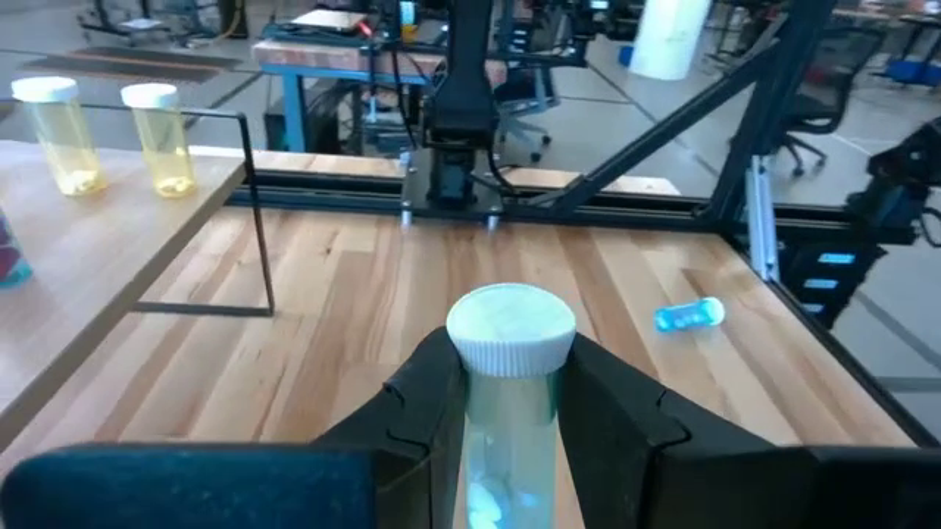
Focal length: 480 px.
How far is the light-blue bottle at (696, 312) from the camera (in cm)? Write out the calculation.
Physical size ~ 7.1 cm
Endpoints: (654, 319), (724, 309)
Size in pixels = sqrt((724 - 654)**2 + (319 - 309)**2) = 71 px
Depth = focal length * physical size / size in pixels = 480 * 7.1 / 71 = 48.0 cm
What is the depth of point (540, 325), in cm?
9.4
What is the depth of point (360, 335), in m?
0.414
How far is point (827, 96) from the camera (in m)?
3.245
